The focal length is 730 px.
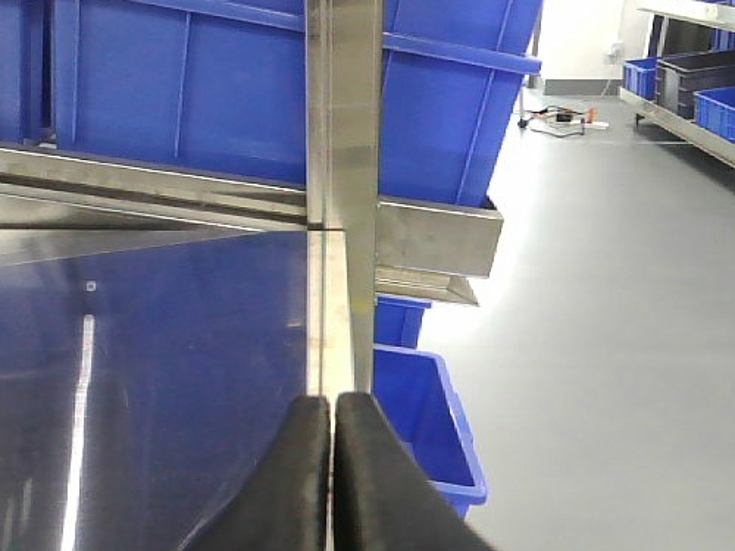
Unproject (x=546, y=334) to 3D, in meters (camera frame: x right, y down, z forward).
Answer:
(0.525, 0.174, 2.179)

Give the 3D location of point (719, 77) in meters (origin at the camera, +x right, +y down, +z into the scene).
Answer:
(1.727, -0.979, 3.682)

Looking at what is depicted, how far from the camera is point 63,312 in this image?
0.505 metres

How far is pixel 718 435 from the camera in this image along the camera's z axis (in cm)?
174.5

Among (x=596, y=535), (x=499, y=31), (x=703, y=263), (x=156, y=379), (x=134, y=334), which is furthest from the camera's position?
(x=703, y=263)

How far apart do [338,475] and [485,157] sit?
0.681 m

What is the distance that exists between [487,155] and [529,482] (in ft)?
3.369

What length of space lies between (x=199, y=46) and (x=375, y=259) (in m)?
0.263

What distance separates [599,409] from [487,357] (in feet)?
1.083

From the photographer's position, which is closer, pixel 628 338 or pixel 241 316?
pixel 241 316

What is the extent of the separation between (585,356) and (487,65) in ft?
4.950

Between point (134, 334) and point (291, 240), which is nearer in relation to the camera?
point (134, 334)

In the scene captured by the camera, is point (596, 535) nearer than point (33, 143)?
No

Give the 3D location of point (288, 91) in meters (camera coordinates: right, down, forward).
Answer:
(-0.077, -0.180, 0.704)

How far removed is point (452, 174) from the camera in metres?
0.758

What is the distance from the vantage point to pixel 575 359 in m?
2.050

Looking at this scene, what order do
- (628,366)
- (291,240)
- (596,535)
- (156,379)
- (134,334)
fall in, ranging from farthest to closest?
1. (628,366)
2. (596,535)
3. (291,240)
4. (134,334)
5. (156,379)

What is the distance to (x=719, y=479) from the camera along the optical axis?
1.603m

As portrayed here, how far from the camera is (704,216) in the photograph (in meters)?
3.048

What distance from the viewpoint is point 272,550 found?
73 millimetres

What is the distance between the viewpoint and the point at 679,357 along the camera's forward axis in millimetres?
2069

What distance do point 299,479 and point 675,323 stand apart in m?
2.353

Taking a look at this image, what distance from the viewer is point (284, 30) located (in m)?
0.677
